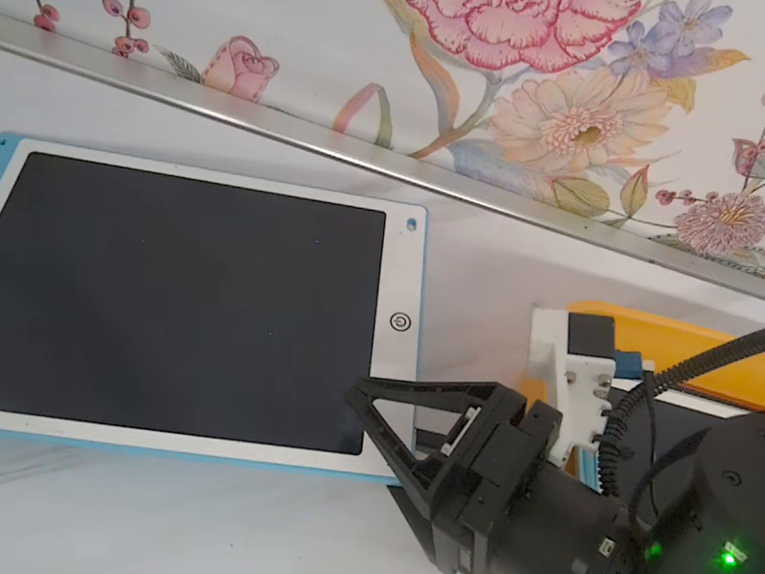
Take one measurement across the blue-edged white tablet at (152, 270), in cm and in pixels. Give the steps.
Actual span: about 19.0 cm
Edge pixels: (131, 447), (165, 163)
Span in the image = sqrt((165 - 131)^2 + (447 - 163)^2) = 286 px
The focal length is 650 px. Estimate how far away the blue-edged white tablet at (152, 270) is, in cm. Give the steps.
Depth = focal length * actual span / span in the image = 650 * 19.0 / 286 = 43.2 cm
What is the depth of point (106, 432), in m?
0.370
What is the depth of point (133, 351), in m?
0.392
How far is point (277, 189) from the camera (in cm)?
47.8
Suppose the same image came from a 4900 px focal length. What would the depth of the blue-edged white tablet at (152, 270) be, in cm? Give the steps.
Depth = focal length * actual span / span in the image = 4900 * 19.0 / 286 = 325.5 cm
